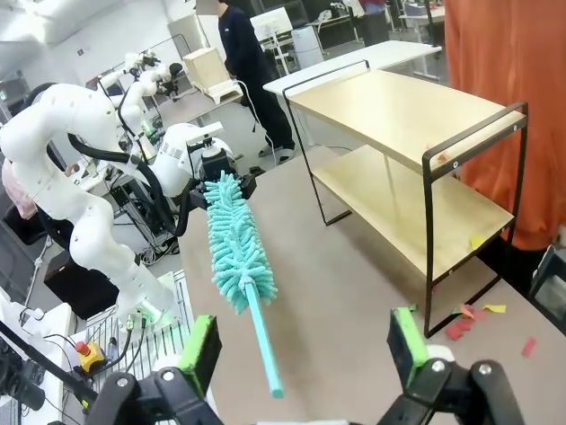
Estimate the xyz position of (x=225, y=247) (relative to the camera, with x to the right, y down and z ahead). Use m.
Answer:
(-0.075, 0.046, 0.417)

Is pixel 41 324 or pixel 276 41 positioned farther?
pixel 276 41

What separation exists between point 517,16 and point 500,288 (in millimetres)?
539

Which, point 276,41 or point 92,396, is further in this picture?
point 276,41

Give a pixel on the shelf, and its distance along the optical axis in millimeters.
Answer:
(401, 124), 397 millimeters

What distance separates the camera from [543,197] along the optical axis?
55.5 cm

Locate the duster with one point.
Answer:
[234, 242]

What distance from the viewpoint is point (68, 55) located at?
3550 millimetres

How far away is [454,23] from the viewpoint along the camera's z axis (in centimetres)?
60.3

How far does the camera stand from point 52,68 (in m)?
3.505

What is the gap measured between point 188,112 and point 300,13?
460.4 centimetres

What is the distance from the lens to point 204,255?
2.886 feet

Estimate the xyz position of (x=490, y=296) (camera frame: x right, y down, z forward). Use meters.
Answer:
(0.391, 0.156, 0.508)

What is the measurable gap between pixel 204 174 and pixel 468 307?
570 millimetres

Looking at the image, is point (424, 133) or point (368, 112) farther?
point (368, 112)

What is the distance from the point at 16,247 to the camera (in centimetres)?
260.5

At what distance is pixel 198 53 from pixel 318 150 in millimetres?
1499

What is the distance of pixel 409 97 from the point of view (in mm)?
458

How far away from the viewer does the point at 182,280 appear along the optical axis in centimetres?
104.9
